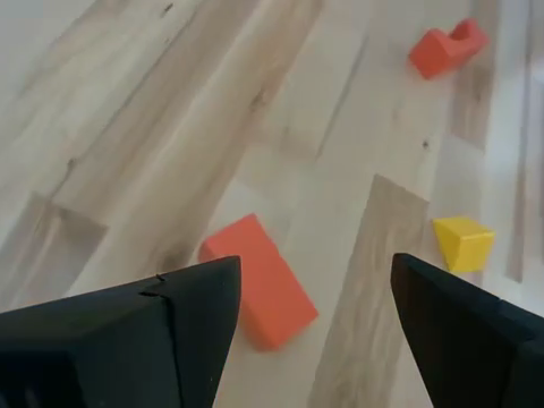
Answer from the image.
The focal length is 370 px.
**If you packed items into a bag while scanning the picture left to right, would the orange block at 277,306 go in after the small yellow block at 466,238?
1) no
2) yes**
1

**Suppose a calibration error shifted a marker from the small yellow block at 466,238 to the orange block at 277,306. In which direction is the shift, right or left?
1) left
2) right**
1

